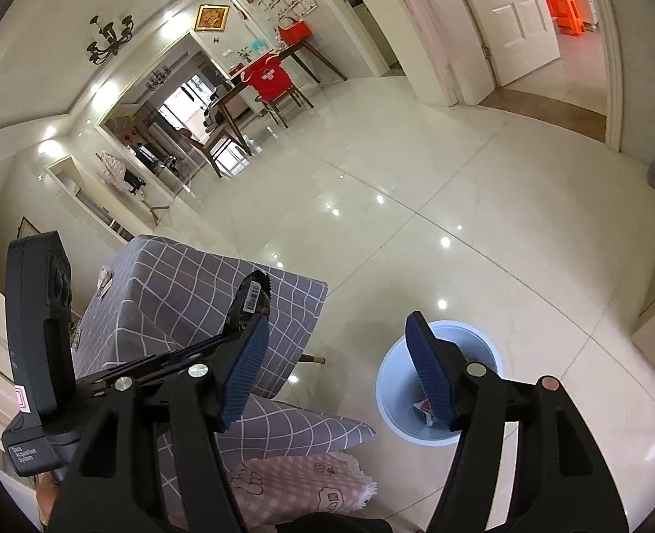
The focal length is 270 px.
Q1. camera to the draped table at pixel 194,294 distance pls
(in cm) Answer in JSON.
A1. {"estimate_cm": 35.7}

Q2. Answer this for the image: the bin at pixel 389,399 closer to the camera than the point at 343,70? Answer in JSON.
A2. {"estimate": true}

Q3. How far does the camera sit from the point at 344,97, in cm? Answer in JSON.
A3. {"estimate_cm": 220.2}

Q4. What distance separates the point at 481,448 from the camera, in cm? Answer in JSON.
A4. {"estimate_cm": 4.7}

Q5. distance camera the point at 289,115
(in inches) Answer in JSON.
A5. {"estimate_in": 111.1}

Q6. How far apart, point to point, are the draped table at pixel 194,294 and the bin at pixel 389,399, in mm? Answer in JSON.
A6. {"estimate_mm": 428}

